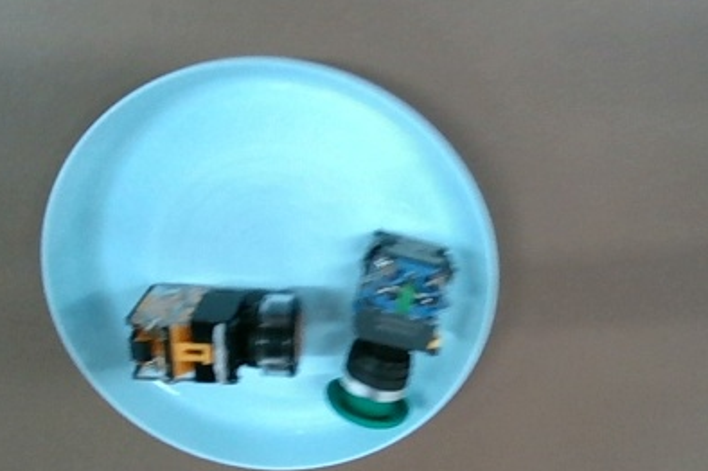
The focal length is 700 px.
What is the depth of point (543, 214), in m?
0.303
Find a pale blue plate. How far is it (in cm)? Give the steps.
Position in the image: (193, 169)
Opposite edges: (42, 264), (498, 264)
Size in the image = 498 - 42 = 456 px
Physical size: about 18.6 cm
Depth = focal length * physical size / size in the image = 700 * 18.6 / 456 = 28.6 cm
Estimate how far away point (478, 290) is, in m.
0.298
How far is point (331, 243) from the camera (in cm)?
30.0
